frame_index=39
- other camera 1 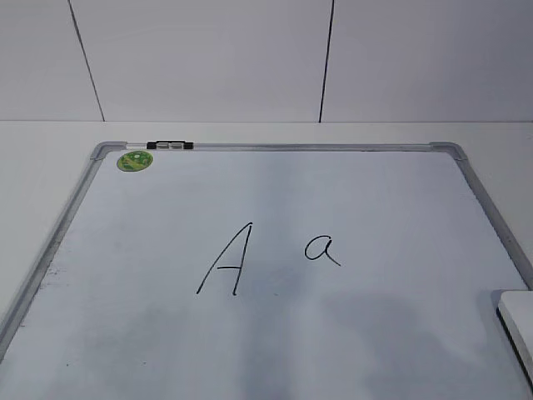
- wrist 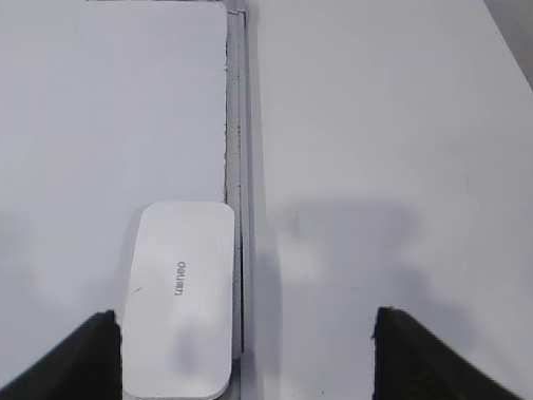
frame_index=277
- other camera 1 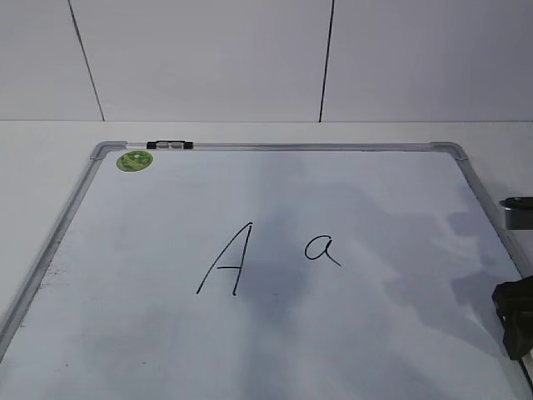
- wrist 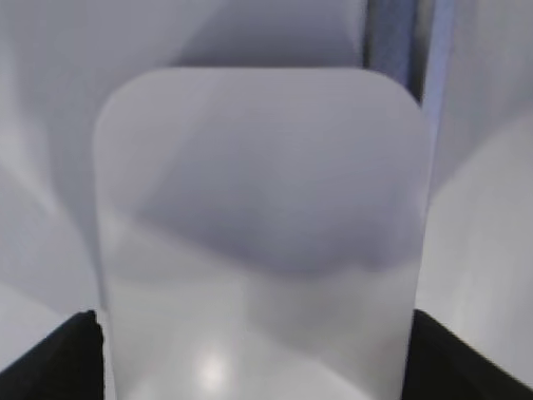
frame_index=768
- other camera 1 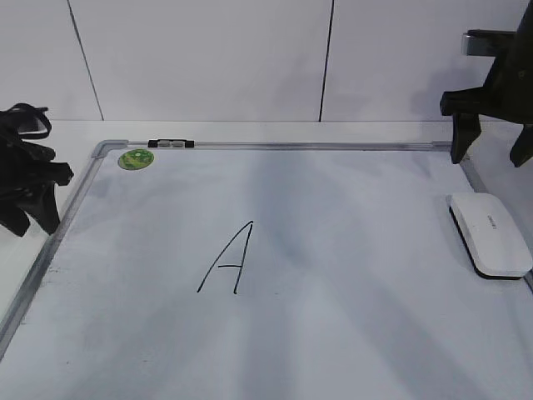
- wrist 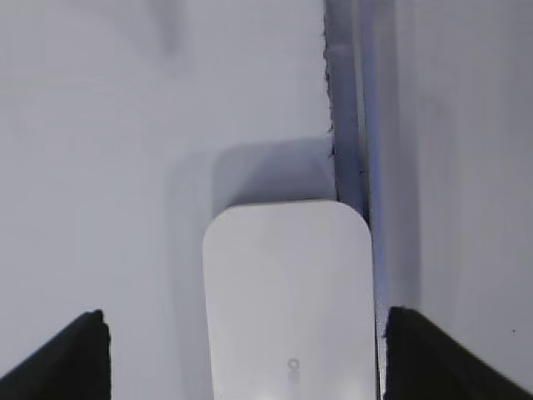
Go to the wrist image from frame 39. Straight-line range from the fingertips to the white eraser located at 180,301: 17.6cm.
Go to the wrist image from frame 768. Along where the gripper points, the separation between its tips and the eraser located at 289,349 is 6.3cm.
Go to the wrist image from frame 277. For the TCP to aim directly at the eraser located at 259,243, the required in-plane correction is 0.2cm to the right and 3.1cm up.
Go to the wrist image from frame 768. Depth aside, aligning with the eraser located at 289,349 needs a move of 1.8cm to the right and 4.9cm down.
